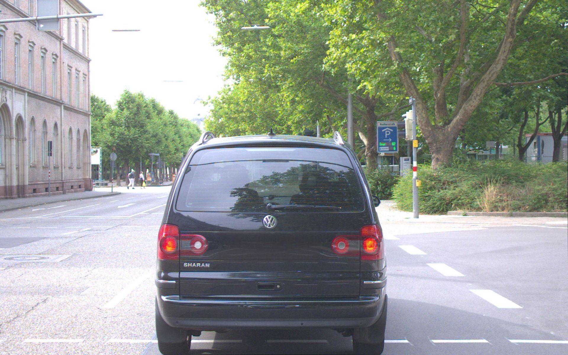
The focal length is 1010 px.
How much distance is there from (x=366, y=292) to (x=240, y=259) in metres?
0.88

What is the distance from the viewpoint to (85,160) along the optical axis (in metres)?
72.6

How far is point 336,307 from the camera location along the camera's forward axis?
682 centimetres

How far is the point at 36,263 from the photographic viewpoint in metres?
15.5

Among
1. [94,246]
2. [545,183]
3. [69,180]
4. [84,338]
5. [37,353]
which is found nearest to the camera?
[37,353]

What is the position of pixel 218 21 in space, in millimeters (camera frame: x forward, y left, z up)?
(51519, 3250, 7676)

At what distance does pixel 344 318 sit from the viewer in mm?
6798

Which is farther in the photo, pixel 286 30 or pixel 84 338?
pixel 286 30

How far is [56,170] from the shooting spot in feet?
201

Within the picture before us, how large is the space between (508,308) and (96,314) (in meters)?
4.26

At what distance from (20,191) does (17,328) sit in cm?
4499

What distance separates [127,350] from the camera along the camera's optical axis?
27.0 ft

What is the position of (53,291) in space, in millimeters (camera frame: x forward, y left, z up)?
(11777, 2654, -1357)

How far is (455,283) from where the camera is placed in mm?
12772

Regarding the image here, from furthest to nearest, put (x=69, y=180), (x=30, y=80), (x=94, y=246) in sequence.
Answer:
(x=69, y=180) > (x=30, y=80) > (x=94, y=246)

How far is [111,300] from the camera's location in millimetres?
11212

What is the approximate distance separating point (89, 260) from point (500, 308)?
743 centimetres

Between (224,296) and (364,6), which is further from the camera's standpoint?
(364,6)

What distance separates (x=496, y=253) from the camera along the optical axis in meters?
16.5

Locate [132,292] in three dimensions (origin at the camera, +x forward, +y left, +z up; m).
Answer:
(11.71, 1.73, -1.36)

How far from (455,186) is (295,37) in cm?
1688

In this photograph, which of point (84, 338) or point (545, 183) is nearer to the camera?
point (84, 338)

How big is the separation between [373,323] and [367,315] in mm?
69
